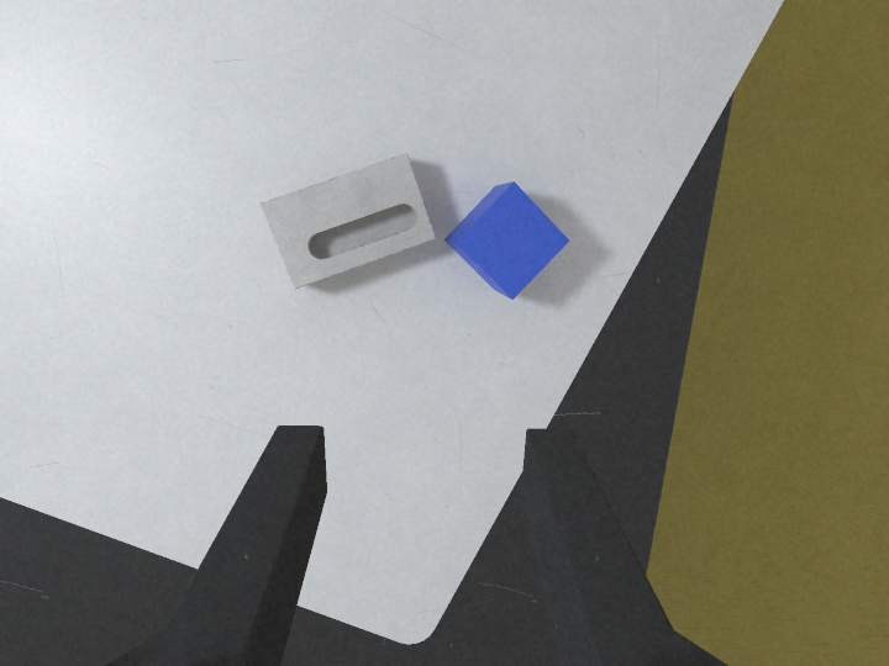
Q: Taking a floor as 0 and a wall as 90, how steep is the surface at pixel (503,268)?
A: 0°.
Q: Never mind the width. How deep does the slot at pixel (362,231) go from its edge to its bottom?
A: 12 mm.
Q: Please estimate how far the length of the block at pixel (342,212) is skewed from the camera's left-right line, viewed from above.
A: 19°.
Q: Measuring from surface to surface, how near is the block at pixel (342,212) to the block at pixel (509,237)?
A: 6 mm.
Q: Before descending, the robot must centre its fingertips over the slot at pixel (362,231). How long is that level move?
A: 44 mm.
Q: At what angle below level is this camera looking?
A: 77°.
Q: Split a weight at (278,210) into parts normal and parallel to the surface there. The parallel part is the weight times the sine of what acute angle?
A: 0°.
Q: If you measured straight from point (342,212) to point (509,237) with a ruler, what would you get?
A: 74 mm.
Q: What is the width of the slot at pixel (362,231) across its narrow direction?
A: 12 mm.
